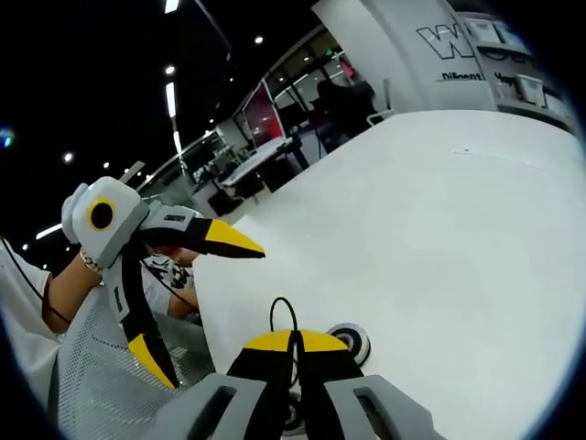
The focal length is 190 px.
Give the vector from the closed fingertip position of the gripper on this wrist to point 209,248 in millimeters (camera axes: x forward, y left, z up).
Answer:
(18, 73, 49)

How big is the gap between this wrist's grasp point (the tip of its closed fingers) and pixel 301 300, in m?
0.094

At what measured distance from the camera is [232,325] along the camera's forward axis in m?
0.233

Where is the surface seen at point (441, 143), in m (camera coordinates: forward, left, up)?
(0.346, -0.368, 0.225)

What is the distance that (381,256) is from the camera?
0.210 m

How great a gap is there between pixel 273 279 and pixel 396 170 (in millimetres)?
321

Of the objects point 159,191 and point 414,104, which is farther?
point 159,191

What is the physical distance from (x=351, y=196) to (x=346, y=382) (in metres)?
0.335

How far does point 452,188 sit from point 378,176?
0.166 meters

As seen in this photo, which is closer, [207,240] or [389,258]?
[207,240]

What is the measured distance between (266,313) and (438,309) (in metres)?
0.191

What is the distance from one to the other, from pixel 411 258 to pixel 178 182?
5.260m

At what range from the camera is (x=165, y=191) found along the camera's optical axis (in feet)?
13.461

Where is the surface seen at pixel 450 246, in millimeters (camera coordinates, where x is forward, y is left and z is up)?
(164, -170, -15)

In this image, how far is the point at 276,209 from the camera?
0.477m

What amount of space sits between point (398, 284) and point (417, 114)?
959 mm

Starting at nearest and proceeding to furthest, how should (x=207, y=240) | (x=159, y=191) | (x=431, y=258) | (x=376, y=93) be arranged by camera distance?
(x=207, y=240)
(x=431, y=258)
(x=376, y=93)
(x=159, y=191)

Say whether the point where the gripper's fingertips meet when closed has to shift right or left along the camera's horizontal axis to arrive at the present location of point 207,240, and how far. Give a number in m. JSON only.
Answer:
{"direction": "left", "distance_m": 0.072}

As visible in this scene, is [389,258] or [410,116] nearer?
[389,258]

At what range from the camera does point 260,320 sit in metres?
0.220

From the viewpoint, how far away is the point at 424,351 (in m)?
0.107

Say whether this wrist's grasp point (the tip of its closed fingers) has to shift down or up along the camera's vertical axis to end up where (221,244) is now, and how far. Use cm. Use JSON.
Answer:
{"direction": "up", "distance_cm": 5.3}

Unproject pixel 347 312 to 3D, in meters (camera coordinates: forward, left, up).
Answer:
(0.177, -0.052, -0.079)

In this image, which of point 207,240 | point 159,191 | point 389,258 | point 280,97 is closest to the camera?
point 207,240

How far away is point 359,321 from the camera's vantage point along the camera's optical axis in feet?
0.531

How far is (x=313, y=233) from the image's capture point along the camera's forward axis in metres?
0.316

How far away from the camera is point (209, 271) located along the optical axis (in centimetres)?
39.1
